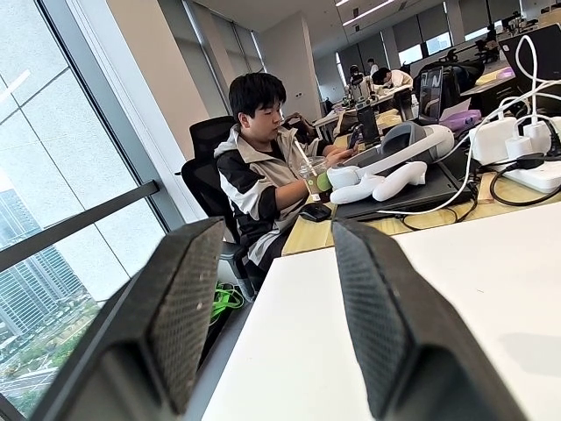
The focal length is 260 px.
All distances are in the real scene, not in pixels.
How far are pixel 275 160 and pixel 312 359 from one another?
88.1 cm

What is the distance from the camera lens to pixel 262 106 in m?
1.020

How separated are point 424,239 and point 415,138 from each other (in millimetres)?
315

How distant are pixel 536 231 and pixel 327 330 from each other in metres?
0.312

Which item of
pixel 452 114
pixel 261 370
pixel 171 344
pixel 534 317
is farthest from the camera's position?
pixel 452 114

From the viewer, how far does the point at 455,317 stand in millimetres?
54

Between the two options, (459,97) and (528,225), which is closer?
(528,225)

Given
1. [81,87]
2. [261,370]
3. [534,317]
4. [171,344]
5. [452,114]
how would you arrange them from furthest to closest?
[81,87] → [452,114] → [261,370] → [534,317] → [171,344]

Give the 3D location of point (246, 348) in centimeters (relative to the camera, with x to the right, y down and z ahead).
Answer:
(-4.4, 18.3, 37.0)

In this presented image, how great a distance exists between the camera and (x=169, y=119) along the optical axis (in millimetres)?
1452

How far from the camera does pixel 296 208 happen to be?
3.369 feet

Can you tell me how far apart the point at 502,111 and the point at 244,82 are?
0.806m

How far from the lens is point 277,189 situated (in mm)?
1011

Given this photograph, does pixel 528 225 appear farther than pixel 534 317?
Yes

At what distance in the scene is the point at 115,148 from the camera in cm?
153.8

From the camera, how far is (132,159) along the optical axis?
1552 millimetres

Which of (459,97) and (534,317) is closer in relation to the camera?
(534,317)

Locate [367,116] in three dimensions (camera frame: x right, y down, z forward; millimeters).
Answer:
(424, -480, 1265)

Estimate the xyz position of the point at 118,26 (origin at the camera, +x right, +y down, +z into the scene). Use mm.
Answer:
(-765, -913, 1268)

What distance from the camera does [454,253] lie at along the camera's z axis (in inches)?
15.04

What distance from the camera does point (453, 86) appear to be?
3.130ft

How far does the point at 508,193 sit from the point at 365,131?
2.991 ft

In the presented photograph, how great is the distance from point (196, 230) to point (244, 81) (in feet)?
3.500
